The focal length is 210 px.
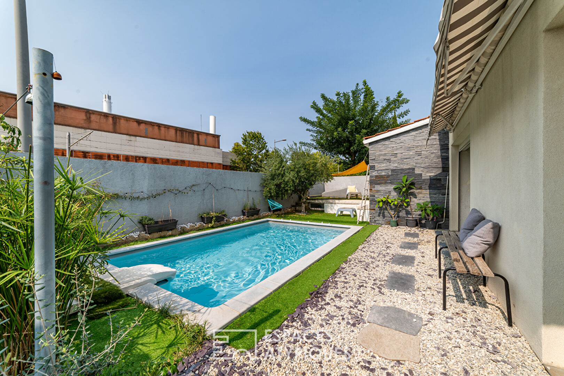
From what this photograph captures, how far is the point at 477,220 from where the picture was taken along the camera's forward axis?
12.8ft

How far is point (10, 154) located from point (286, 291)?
421 centimetres

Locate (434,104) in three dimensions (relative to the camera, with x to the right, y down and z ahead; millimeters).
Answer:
(3178, -1729, 4375)

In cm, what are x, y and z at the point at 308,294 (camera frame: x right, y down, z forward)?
(45, 179, 352)

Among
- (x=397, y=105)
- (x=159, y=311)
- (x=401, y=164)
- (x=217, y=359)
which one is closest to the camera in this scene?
(x=217, y=359)

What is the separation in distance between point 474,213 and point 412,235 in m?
3.86

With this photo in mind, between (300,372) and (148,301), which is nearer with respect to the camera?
(300,372)

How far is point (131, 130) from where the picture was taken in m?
16.1

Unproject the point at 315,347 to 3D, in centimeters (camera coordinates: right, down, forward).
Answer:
(38, 179, 236)

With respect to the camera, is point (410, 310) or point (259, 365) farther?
point (410, 310)

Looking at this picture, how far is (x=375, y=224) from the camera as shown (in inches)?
386

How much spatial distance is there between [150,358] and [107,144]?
682 inches

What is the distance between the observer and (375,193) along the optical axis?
997cm

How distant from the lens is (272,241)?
855cm

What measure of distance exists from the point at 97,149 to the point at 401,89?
1131 inches

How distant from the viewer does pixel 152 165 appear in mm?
8594

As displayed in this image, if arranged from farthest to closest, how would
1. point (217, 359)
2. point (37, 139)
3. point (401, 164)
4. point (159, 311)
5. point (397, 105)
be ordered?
point (397, 105) > point (401, 164) > point (159, 311) > point (217, 359) > point (37, 139)

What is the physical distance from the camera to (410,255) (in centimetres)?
543

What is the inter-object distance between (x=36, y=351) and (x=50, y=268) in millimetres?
505

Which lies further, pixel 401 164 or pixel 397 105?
pixel 397 105

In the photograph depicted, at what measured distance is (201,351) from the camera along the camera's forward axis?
2.25m

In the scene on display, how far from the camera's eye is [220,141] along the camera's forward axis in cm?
2217

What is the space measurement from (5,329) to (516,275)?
507 centimetres
